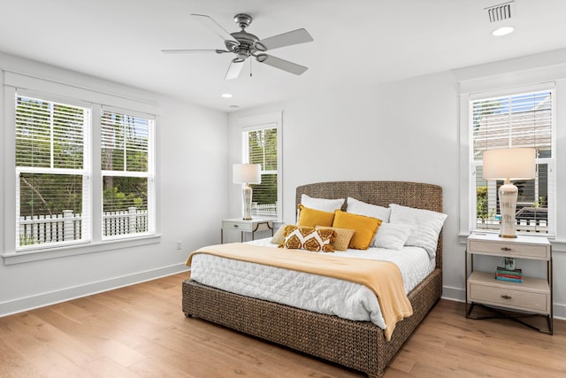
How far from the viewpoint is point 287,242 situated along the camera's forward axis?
3346 mm

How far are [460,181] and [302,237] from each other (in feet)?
6.12

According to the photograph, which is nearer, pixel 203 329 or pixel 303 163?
pixel 203 329

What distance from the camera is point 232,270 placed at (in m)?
2.93

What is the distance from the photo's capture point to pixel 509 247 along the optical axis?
3.03 metres

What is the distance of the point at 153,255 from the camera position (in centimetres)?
465

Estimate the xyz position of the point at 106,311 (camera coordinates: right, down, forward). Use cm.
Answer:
(-177, 123, 341)

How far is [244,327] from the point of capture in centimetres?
279

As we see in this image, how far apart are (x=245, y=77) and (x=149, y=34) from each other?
132 cm

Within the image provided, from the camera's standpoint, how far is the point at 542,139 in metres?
3.35

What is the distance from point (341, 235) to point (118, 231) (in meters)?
2.83

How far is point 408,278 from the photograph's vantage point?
2752mm

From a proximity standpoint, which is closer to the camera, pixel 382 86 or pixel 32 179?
pixel 32 179

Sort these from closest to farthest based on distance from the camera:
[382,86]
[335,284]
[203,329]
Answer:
[335,284] < [203,329] < [382,86]

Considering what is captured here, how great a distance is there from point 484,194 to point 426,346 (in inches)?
73.7

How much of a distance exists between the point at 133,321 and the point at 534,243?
3652 mm

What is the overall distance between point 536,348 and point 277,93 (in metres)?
3.85

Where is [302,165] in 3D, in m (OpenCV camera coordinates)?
(0.29, -0.33, 4.89)

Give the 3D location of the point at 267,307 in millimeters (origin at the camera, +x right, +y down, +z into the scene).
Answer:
(-120, 921, 2633)

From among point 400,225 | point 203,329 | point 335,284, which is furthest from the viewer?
point 400,225

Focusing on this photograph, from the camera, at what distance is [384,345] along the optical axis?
7.14ft

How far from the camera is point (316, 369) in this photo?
2295 mm
